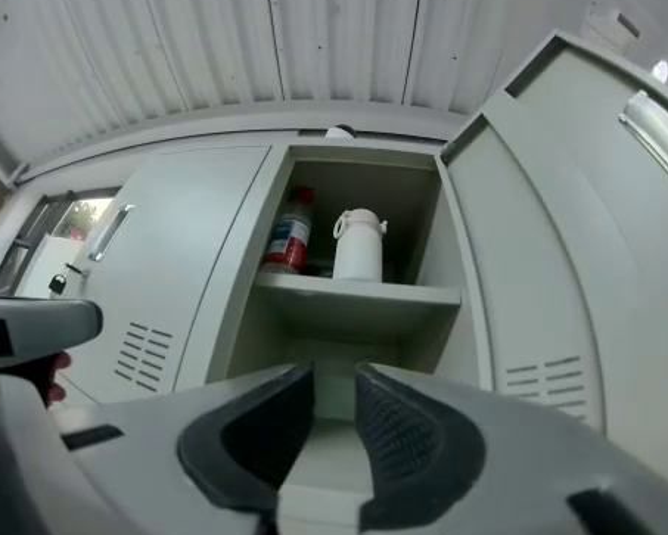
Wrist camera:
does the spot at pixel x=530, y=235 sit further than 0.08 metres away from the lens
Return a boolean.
true
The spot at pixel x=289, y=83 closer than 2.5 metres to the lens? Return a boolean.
true
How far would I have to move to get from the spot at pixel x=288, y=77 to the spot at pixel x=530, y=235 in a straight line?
Somewhere around 1.441 metres.
